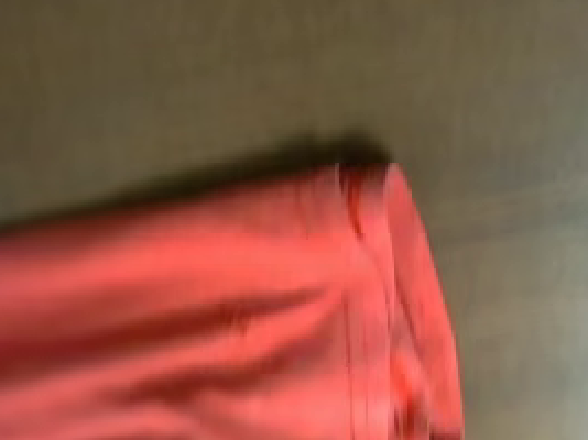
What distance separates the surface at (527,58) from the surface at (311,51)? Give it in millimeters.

69

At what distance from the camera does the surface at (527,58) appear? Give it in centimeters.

22.2

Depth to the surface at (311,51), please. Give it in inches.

9.3

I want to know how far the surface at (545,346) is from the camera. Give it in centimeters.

25.4

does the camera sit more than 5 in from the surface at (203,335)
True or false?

True.

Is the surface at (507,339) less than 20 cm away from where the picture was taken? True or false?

False.

